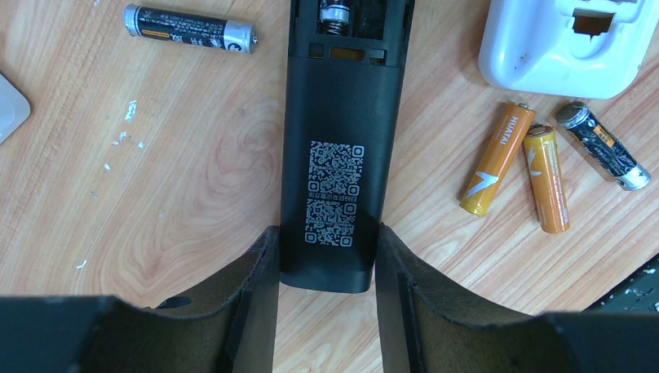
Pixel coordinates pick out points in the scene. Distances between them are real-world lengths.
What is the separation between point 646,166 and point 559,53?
7.3cm

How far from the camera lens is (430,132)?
0.443 ft

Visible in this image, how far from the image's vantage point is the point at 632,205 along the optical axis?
143 mm

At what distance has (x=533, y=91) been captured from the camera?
4.46 inches

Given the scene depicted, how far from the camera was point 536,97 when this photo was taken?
12.9 centimetres

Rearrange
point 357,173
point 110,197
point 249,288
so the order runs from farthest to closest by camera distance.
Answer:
1. point 110,197
2. point 357,173
3. point 249,288

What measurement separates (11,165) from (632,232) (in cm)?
26.1

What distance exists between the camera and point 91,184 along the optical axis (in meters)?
0.147

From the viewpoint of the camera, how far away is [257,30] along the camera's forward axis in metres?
0.124

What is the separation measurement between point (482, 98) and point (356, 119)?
5.1 centimetres

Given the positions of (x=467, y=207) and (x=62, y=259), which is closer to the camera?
(x=467, y=207)

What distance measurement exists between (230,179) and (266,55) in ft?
0.166

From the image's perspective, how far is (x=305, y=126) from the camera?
118 mm

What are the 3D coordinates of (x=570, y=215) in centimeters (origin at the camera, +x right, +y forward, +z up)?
(10.1, 14.5, -1.2)

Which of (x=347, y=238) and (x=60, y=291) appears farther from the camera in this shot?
(x=60, y=291)

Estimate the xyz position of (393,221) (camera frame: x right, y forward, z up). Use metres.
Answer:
(0.027, 0.149, -0.015)

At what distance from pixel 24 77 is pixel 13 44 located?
0.037ft

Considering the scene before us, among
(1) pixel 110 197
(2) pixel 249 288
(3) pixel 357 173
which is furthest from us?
(1) pixel 110 197

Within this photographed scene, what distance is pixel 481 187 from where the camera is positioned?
0.133 m

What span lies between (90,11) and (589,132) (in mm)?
182

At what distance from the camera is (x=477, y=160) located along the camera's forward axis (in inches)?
5.44

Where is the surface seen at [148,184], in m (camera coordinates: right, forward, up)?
(-0.075, 0.146, 0.001)

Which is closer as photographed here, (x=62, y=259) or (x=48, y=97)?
(x=48, y=97)
